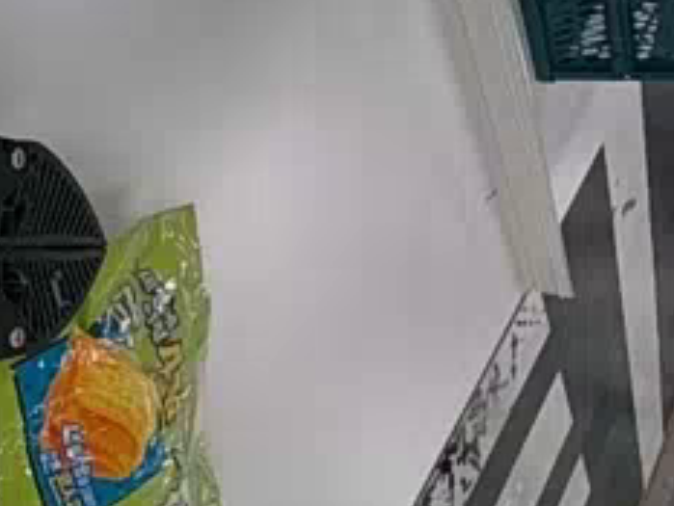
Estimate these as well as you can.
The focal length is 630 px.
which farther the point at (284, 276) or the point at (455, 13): point at (455, 13)
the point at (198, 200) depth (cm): 28.8
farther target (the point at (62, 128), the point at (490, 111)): point at (490, 111)
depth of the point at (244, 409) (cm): 34.0
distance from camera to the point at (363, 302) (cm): 40.8
